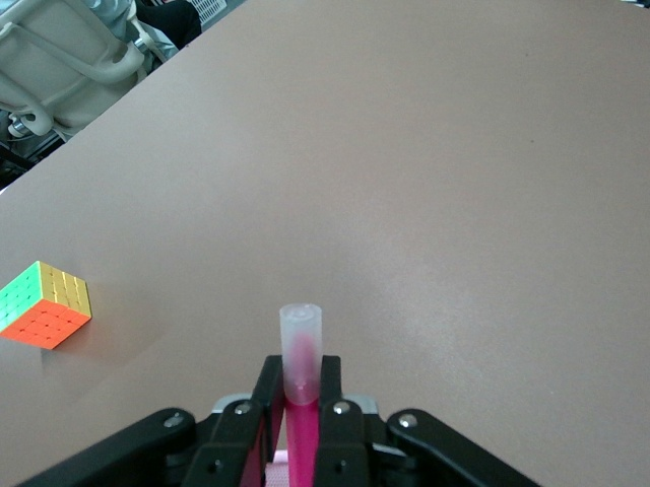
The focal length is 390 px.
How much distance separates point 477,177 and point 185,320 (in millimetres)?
300

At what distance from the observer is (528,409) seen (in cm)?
24.3

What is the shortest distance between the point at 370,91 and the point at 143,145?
33.7 centimetres

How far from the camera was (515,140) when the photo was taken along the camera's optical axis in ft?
1.096

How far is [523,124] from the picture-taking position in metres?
0.339

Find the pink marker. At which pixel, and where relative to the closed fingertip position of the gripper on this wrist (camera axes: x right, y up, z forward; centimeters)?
(302, 391), offset (0.1, 0.9, -2.0)

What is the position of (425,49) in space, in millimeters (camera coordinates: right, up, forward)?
(107, 219, 430)

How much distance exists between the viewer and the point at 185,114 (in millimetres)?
556

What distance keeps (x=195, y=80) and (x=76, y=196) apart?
9.57 inches

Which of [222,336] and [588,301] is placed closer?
[588,301]

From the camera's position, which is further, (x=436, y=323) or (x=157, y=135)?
(x=157, y=135)

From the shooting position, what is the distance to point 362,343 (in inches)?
11.97

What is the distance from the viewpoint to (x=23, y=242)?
0.563 metres

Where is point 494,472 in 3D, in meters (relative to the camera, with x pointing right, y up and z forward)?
(0.038, -0.052, 0.090)

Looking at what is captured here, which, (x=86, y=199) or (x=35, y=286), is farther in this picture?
(x=86, y=199)

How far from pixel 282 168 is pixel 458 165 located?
184 millimetres

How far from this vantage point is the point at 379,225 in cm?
34.7

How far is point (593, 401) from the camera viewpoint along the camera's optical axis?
233 millimetres
